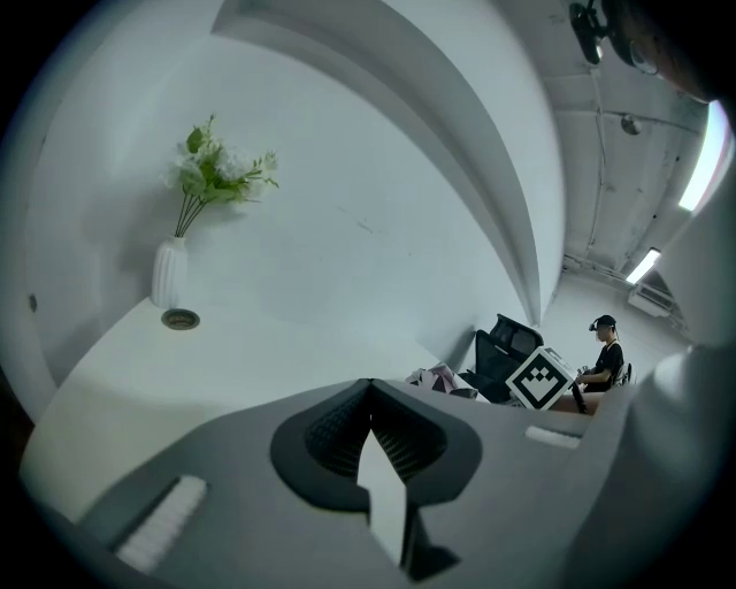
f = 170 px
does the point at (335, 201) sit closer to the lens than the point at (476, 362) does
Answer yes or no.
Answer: Yes
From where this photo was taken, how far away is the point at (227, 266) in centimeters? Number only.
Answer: 29.4
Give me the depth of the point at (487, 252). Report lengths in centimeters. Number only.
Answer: 73.3
